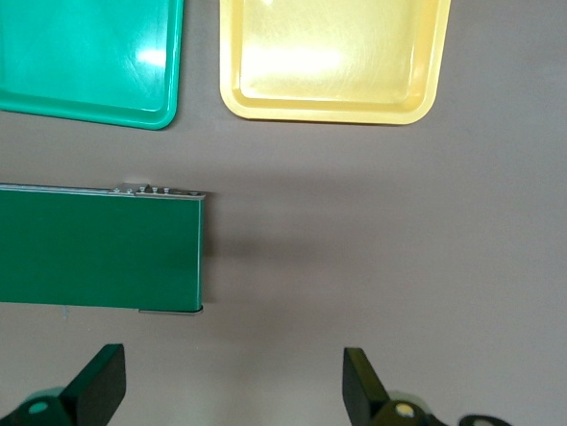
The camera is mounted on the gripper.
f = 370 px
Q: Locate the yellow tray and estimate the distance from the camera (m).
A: [336, 52], 0.46 meters
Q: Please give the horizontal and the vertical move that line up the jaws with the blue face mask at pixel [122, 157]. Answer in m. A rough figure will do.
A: This image doesn't seem to have a blue face mask in it.
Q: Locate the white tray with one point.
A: I can't answer that: there isn't a white tray in the photo.
